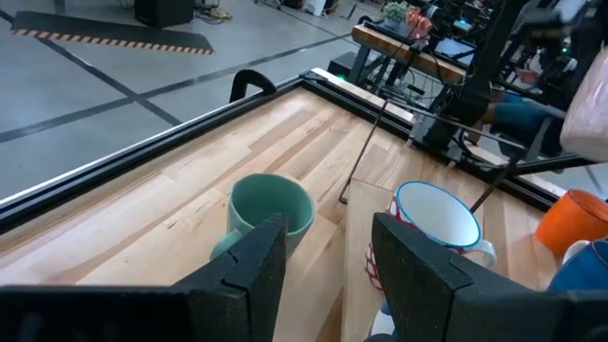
Q1. If someone wants to set a spoon beside the handle located at 484,246 on the same side as the gripper, which side, left or right, in the camera's view should they use?
A1. left

Q2. Suppose the red-patterned mug located at 425,207 gets flicked horizontally so it crosses the whole picture before leaving. Does it go right or left?
A2. left

Q3. Taking horizontal pixel position as a number rising toward the right, does the teal-green mug located at 264,195 score higher than the handle located at 484,246?
A3. no

Q4. Which direction, left or right from the camera's perspective, does the teal-green mug located at 264,195 travel if someone pushes it directly away from the red-patterned mug located at 425,207?
A4. left

